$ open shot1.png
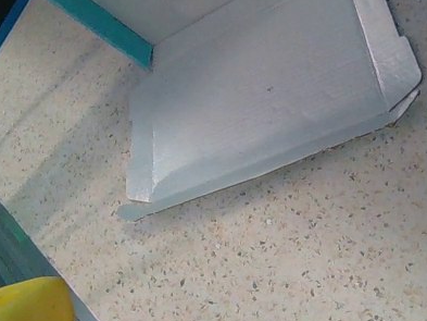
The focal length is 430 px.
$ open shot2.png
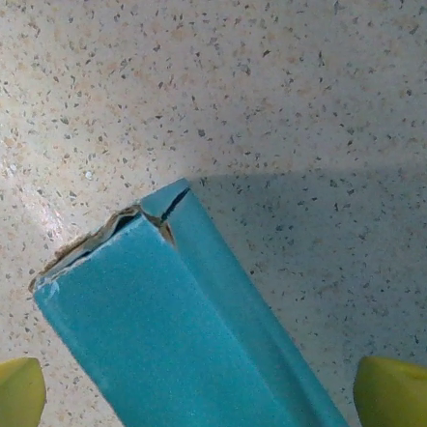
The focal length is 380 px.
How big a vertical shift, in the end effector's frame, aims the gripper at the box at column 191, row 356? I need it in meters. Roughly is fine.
0.02 metres up

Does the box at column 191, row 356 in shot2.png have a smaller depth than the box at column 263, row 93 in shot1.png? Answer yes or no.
yes

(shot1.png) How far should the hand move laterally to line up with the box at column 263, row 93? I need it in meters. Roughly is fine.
0.01 metres left

